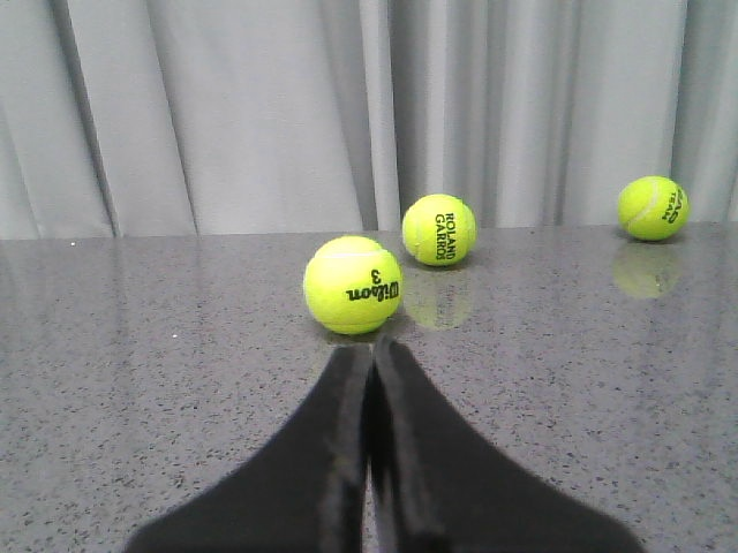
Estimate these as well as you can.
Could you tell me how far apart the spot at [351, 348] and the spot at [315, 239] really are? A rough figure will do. 0.53 metres
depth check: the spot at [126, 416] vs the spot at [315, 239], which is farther the spot at [315, 239]
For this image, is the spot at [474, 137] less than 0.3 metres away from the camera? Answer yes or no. no
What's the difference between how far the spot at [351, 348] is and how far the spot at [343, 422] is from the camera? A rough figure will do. 0.03 metres
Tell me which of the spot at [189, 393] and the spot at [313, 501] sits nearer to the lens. the spot at [313, 501]
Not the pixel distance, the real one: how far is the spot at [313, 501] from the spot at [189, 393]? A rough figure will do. 0.29 metres
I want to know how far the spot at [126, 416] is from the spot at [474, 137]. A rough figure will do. 0.47 metres
